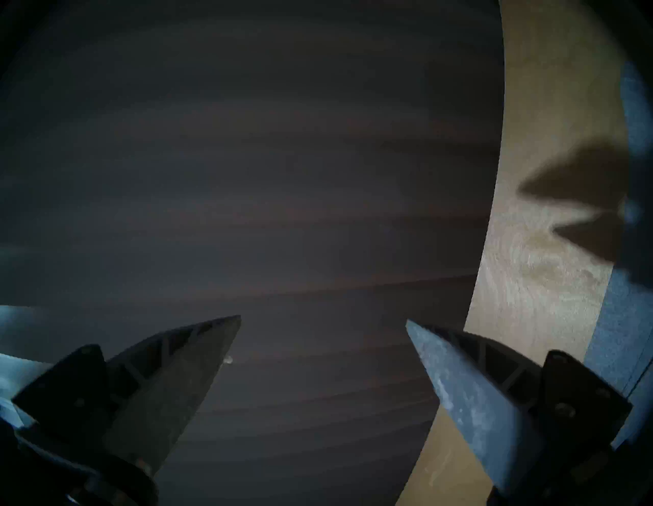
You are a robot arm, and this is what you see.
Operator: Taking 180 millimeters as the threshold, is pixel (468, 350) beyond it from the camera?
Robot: nope
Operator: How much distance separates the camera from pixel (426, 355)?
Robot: around 100 millimeters
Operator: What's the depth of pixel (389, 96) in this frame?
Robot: around 251 millimeters
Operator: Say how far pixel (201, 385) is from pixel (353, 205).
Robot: around 231 millimeters
